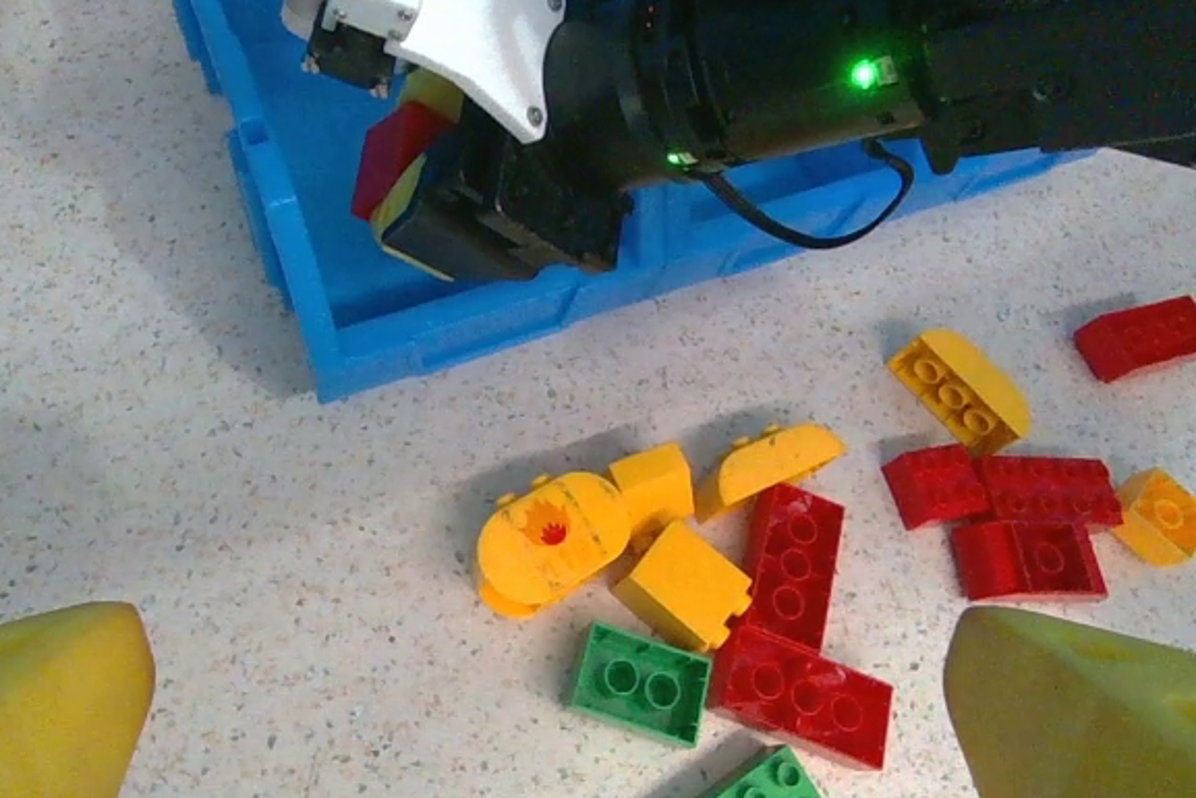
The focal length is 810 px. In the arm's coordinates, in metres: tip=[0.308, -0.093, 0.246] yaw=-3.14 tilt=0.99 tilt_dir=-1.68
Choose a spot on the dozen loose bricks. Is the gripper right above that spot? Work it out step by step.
Dozen loose bricks: pixel (790, 552)
Where the gripper would land: (435, 754)
Error right in the picture: about 0.138 m
Error up in the picture: about 0.077 m
Picture right, in the arm's axes = (cos(yaw), sin(yaw)) = (cos(-3.14), sin(-3.14)) = (-1.000, -0.002)
Picture up, in the arm's axes = (-sin(yaw), cos(yaw)) = (0.002, -1.000)
Move = error right * picture right + error up * picture up = 0.138 * (-1.000, -0.002) + 0.077 * (0.002, -1.000) = (-0.138, -0.077) m
Target = tip + move = (0.308, -0.093) + (-0.138, -0.077) = (0.170, -0.170) m
Distance to move = sqrt((-0.138)^2 + (-0.077)^2) = 0.158 m
Lined up (within 0.02 m)? 0.158 >= 0.02, so no
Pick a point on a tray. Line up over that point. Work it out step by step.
Tray: pixel (494, 318)
Where the gripper would land: (435, 754)
Error right in the picture: about 0.009 m
Error up in the picture: about 0.157 m
Picture right, in the arm's axes = (cos(yaw), sin(yaw)) = (cos(-3.14), sin(-3.14)) = (-1.000, -0.002)
Picture up, in the arm's axes = (-sin(yaw), cos(yaw)) = (0.002, -1.000)
Move = error right * picture right + error up * picture up = 0.009 * (-1.000, -0.002) + 0.157 * (0.002, -1.000) = (-0.009, -0.157) m
Target = tip + move = (0.308, -0.093) + (-0.009, -0.157) = (0.299, -0.250) m
Distance to move = sqrt((-0.009)^2 + (-0.157)^2) = 0.157 m
Lined up before the move (within 0.02 m)? 0.157 >= 0.02, so no
